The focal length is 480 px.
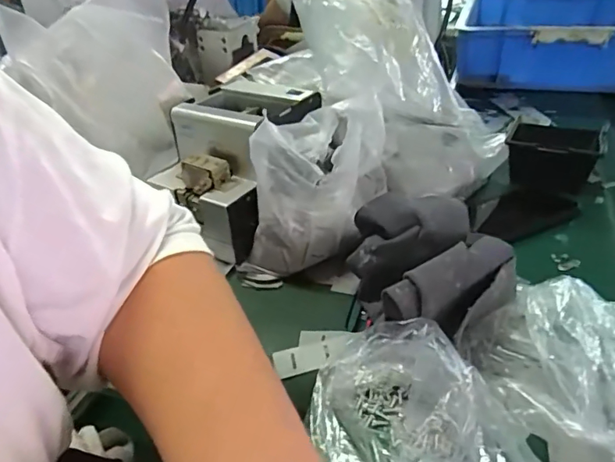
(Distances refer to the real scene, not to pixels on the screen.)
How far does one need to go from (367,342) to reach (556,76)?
2.753 ft

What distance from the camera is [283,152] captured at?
450mm

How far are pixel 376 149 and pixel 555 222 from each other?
0.24 meters

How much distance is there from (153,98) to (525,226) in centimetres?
47.7

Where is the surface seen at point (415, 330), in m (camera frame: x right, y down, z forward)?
(0.083, 0.077, 0.373)

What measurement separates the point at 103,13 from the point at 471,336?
51.3 cm

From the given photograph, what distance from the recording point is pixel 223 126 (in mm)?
517

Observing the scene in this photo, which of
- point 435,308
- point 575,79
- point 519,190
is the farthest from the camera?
point 575,79

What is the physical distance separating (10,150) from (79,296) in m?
0.08

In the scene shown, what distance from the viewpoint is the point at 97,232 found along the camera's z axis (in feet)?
0.87

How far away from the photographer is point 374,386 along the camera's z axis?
38.9 cm

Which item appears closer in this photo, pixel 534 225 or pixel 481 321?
pixel 481 321

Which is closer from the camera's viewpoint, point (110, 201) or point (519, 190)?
point (110, 201)

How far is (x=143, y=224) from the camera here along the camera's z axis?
30.2cm

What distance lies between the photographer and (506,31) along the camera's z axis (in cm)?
95.1

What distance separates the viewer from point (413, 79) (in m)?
0.62

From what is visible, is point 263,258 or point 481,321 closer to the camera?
point 481,321

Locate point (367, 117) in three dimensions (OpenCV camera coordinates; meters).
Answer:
(0.064, -0.122, 0.520)

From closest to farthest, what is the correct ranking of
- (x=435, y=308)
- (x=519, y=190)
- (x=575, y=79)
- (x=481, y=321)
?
1. (x=435, y=308)
2. (x=481, y=321)
3. (x=519, y=190)
4. (x=575, y=79)

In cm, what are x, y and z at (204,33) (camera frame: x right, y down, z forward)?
(-15.1, -28.9, 71.1)

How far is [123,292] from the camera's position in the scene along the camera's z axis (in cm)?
28.2

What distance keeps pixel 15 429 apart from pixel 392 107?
0.50m

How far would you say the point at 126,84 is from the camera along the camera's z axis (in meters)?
0.57
